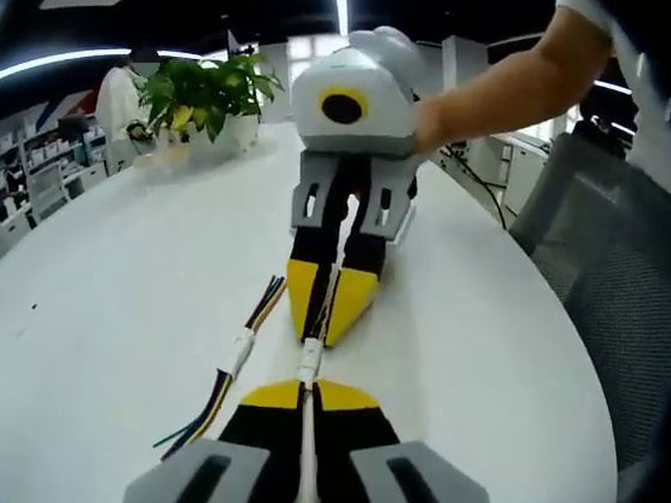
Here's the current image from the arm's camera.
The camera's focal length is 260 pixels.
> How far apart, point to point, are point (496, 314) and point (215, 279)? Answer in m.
The actual distance between point (496, 314) and point (215, 279) is close to 0.241 meters.
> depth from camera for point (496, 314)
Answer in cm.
In camera coordinates, point (496, 314) has a depth of 17.4 centimeters.
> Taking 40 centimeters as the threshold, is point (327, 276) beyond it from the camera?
no
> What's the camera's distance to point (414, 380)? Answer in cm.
From the viewpoint of this photo, point (414, 380) is 13.2 centimeters away.
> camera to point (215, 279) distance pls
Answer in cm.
In camera coordinates, point (215, 279) has a depth of 20.5 centimeters.
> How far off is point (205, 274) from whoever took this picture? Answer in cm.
The estimated depth of point (205, 274) from the camera is 21.1 centimeters.
